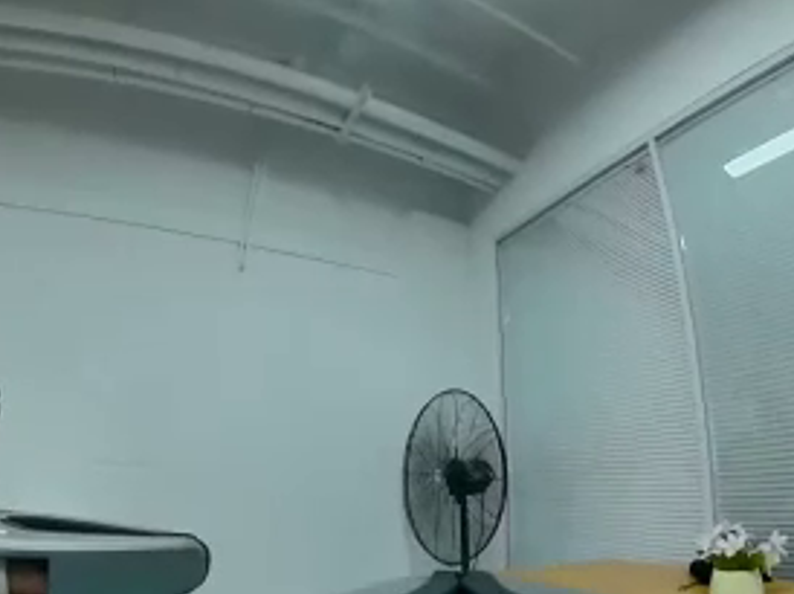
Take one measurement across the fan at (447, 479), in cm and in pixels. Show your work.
Physical span ≈ 45.5 cm
Edges: (404, 479), (505, 479)
Span in pixels = 505 - 404 = 101 px
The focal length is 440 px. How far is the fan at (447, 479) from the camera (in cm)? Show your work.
Depth = focal length · physical span / span in pixels = 440 · 45.5 / 101 = 198.2 cm
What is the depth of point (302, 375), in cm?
200.9
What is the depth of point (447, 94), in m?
2.696
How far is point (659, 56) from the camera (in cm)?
166.1
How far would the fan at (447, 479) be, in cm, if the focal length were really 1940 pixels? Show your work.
Depth = focal length · physical span / span in pixels = 1940 · 45.5 / 101 = 874.0 cm
